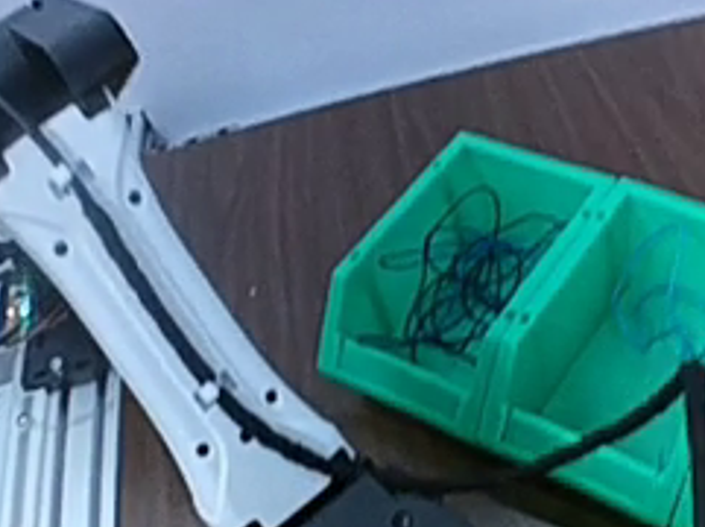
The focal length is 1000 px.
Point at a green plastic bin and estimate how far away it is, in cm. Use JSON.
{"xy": [434, 385], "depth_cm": 57.2}
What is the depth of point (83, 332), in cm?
68.0
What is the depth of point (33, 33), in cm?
34.8
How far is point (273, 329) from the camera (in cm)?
67.6
